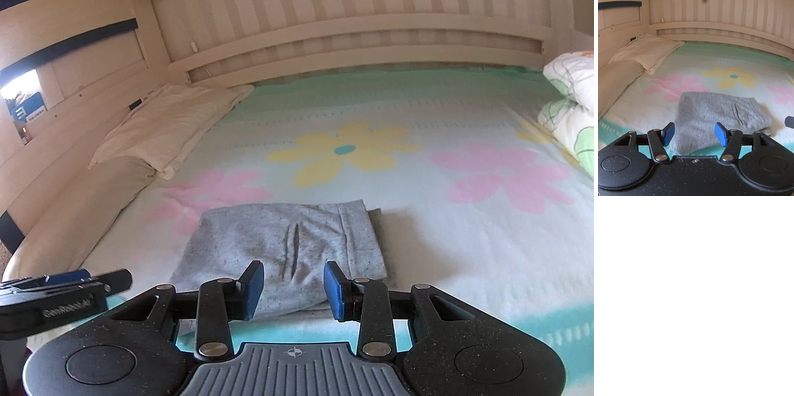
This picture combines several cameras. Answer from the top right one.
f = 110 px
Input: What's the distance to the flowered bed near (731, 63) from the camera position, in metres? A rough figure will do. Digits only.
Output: 0.71
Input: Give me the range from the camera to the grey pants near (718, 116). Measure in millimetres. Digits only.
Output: 345
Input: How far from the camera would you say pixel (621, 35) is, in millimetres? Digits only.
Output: 642
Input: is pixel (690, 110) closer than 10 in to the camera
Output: No.
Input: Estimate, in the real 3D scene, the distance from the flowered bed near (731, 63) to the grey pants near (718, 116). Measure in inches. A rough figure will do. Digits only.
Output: 20
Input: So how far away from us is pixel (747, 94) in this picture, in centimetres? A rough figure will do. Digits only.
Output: 46
